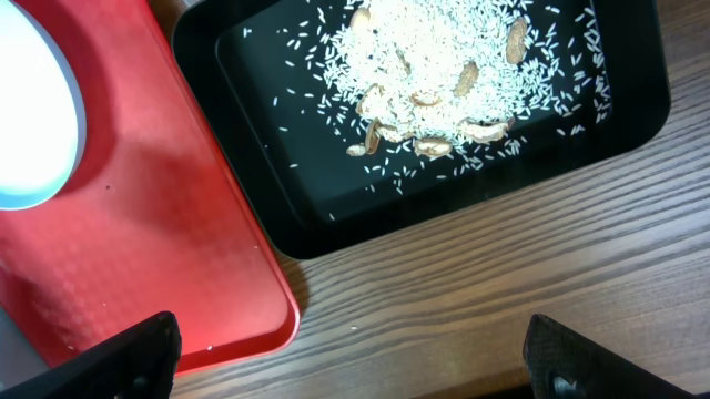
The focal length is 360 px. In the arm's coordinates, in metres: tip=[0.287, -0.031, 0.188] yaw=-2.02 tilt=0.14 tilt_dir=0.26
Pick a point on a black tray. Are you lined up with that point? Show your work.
Black tray: pixel (237, 73)
Going straight down, the gripper lands at: (376, 163)
Gap right in the picture ≈ -0.105 m
Gap up in the picture ≈ 0.067 m
Picture right, in the arm's axes = (cos(yaw), sin(yaw)) = (cos(-2.02), sin(-2.02)) = (-0.434, -0.901)
Picture up, in the arm's axes = (-sin(yaw), cos(yaw)) = (0.901, -0.434)
Move = gap right · picture right + gap up · picture up = -0.105 · (-0.434, -0.901) + 0.067 · (0.901, -0.434) = (0.106, 0.066) m
Goal = tip + move = (0.287, -0.031) + (0.106, 0.066) = (0.393, 0.035) m
Distance to move = √(0.106² + 0.066²) = 0.125 m
Lined up (within 0.02 m)? 0.125 ≥ 0.02, so no
